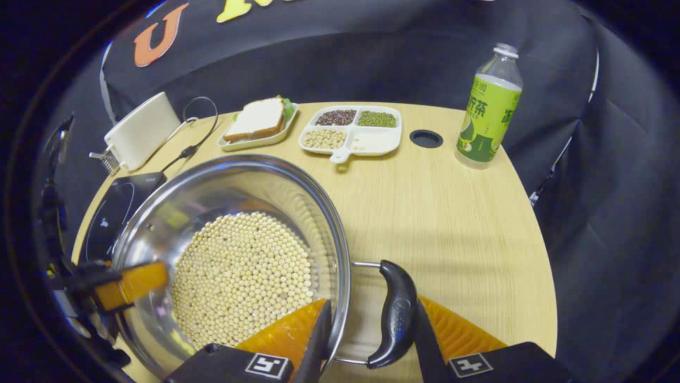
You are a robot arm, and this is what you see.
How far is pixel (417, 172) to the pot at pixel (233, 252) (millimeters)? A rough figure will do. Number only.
259

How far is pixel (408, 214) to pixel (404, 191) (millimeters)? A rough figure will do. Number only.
40

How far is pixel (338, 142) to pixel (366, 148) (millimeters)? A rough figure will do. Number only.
47

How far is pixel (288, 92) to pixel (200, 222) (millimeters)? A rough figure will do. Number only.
504

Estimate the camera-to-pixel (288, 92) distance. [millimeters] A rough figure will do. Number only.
586

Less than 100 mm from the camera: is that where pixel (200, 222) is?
No.

